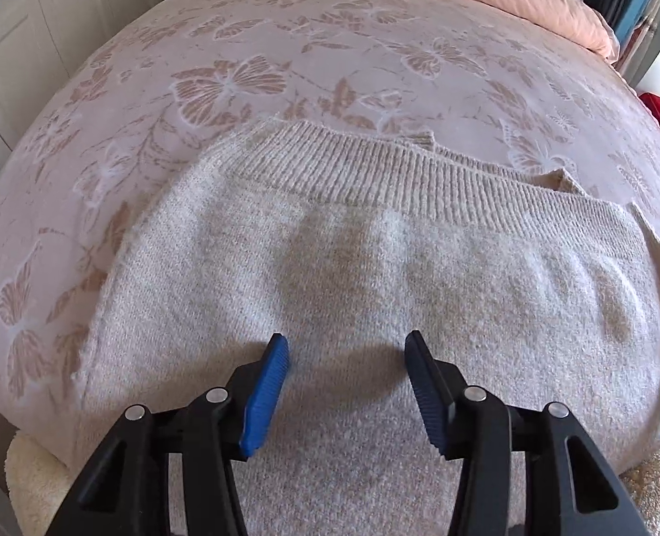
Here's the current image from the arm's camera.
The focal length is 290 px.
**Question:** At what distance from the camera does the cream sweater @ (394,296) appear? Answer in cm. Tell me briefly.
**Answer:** 13.4 centimeters from the camera.

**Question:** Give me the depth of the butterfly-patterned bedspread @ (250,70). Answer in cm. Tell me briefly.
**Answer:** 26.1 centimeters.

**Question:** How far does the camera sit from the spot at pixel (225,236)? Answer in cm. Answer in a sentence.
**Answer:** The camera is 14.5 centimeters from the spot at pixel (225,236).

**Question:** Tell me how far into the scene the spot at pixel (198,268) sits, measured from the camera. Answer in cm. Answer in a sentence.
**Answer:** Its depth is about 13.5 centimeters.

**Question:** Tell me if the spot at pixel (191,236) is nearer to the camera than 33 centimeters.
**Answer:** yes

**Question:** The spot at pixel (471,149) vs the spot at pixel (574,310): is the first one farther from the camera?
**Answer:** yes

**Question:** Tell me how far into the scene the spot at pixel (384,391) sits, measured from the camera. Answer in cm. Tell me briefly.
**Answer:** Roughly 11.5 centimeters from the viewpoint.

